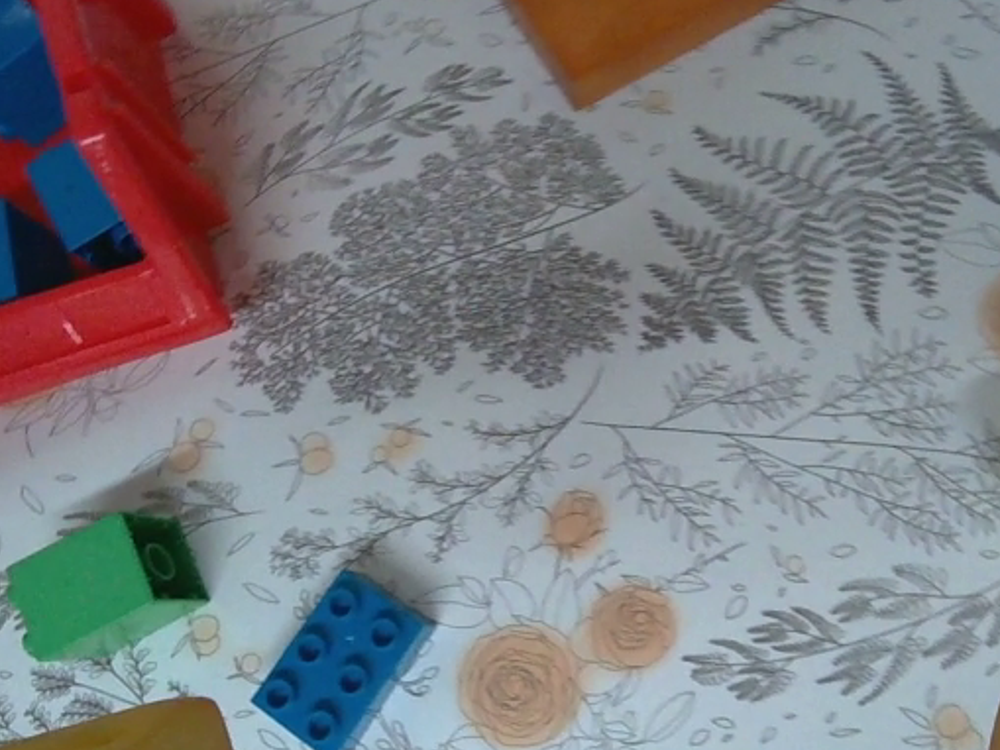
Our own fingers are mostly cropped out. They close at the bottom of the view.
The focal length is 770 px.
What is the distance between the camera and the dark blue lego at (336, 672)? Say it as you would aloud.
Two hundred twenty-eight millimetres
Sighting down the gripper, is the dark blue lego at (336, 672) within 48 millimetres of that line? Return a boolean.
False
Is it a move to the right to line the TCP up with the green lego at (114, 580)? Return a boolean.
False
